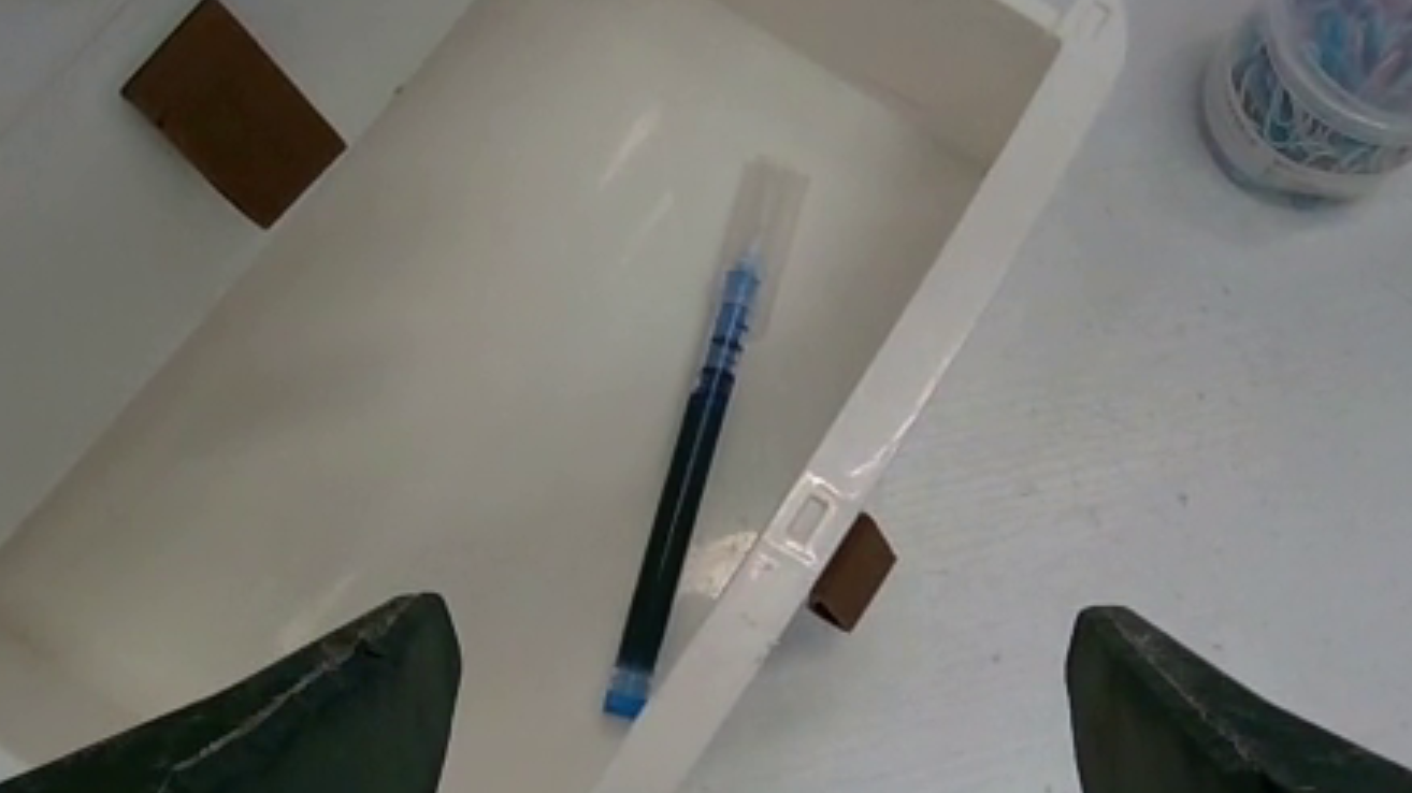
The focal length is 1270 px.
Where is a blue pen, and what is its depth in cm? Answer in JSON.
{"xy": [772, 195], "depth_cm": 33.2}
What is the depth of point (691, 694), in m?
0.236
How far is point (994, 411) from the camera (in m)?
0.329
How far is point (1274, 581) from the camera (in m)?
0.327
